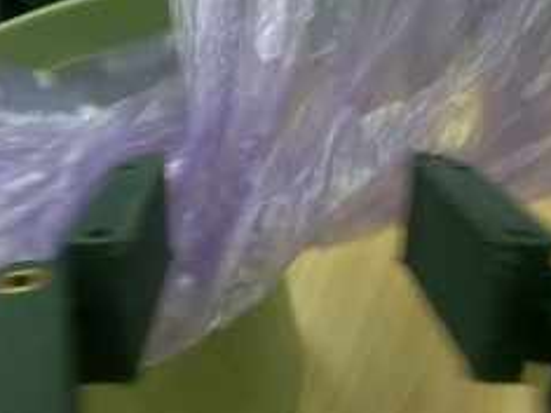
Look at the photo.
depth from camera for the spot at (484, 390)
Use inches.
10.0 inches
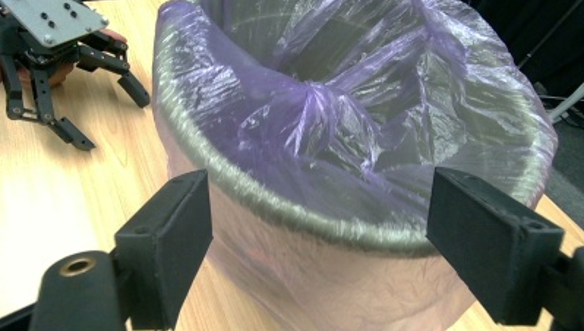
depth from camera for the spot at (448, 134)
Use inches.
7.6 inches
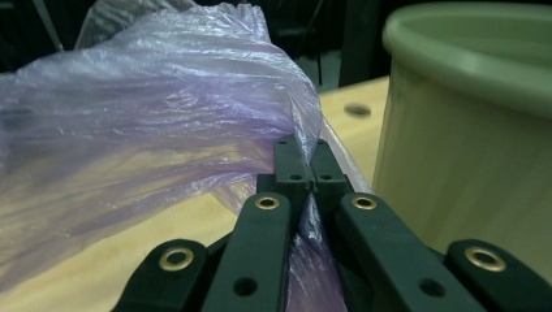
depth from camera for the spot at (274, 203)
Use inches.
3.0 inches
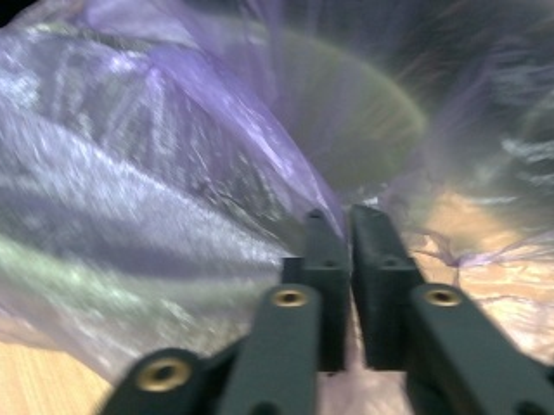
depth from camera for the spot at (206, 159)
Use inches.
4.9 inches
